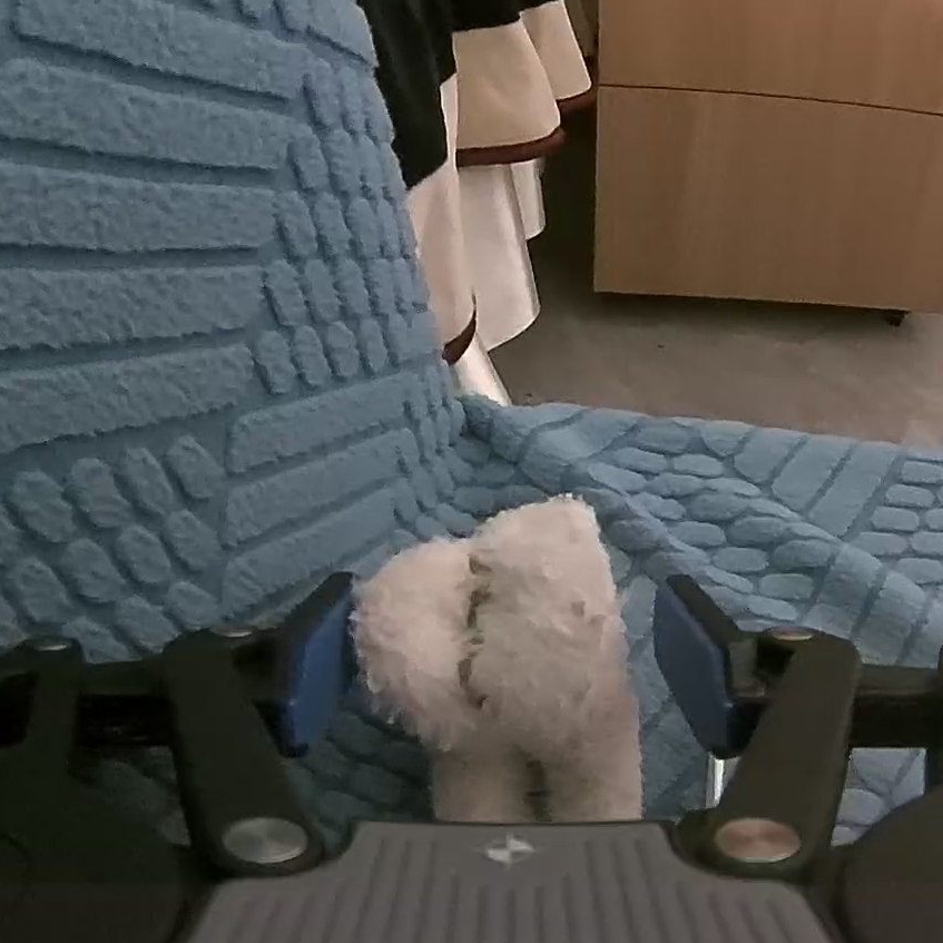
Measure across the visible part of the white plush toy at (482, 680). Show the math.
True size ≈ 3.9 cm
Edges: (382, 701), (624, 652)
Size in the image = √((624 − 382)² + (701 − 652)²) = 247 px
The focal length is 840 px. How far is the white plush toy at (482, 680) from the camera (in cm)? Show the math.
Distance = focal length × true size ÷ size in the image = 840 × 3.9 ÷ 247 = 13.3 cm
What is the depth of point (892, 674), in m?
0.10
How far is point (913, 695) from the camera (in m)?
0.09
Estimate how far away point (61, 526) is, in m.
0.09
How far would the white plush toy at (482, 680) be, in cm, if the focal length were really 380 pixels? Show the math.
Distance = focal length × true size ÷ size in the image = 380 × 3.9 ÷ 247 = 6.0 cm
